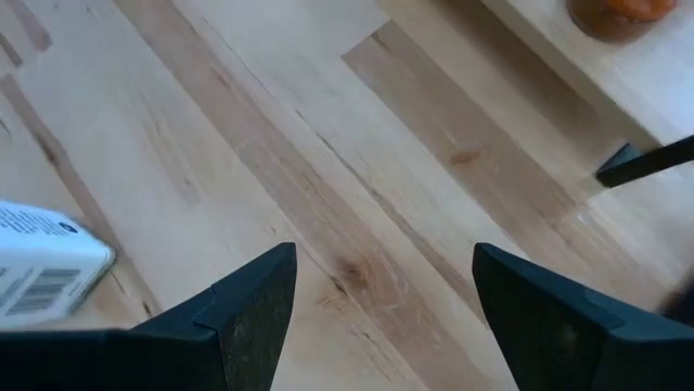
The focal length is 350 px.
**Question:** how much do we shift the wrist sideways to center the fingers on the jar @ (613,21)
Answer in cm. Leave out the unit. Use signs: + is right.
**Answer:** 10.8

**Question:** Could you estimate how far the jar @ (613,21) is from the camera in cm? Leave out the unit.
**Answer:** 16.0

